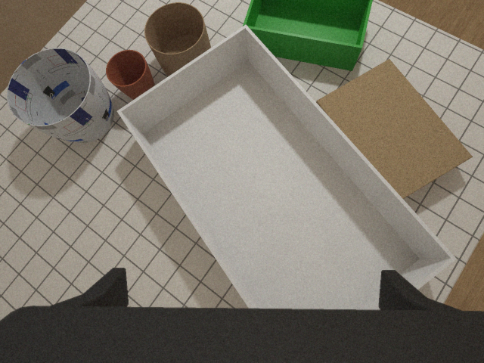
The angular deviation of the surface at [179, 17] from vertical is 0°.
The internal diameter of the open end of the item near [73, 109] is 91 millimetres.
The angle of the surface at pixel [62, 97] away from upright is 17°.
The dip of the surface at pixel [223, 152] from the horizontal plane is 0°.
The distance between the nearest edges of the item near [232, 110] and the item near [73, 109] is 30 millimetres.
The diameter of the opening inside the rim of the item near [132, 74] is 46 millimetres.
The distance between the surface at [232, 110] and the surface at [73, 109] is 206 millimetres.
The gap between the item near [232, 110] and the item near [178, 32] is 19 millimetres.
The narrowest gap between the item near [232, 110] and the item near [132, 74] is 27 millimetres.
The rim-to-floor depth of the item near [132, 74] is 44 millimetres.
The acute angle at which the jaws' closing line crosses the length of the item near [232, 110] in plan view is 54°.
